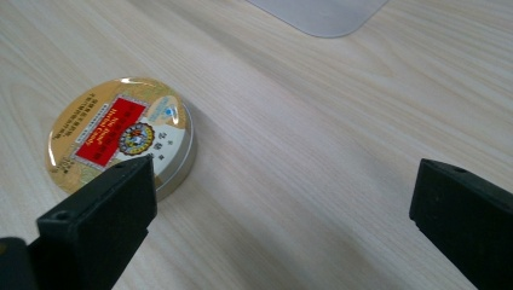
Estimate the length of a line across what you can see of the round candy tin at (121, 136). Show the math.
Actual size ≈ 7.2 cm
Edge pixels: (51, 131), (194, 142)
Size in pixels = √((194 - 51)² + (142 - 131)²) = 143 px
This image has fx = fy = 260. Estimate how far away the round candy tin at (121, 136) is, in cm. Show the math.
Depth = focal length · actual size / size in pixels = 260 · 7.2 / 143 = 13.1 cm
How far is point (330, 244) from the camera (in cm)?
12.4
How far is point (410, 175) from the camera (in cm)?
13.7
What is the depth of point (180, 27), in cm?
19.7
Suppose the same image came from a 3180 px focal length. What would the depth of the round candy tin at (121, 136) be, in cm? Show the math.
Depth = focal length · actual size / size in pixels = 3180 · 7.2 / 143 = 160.1 cm
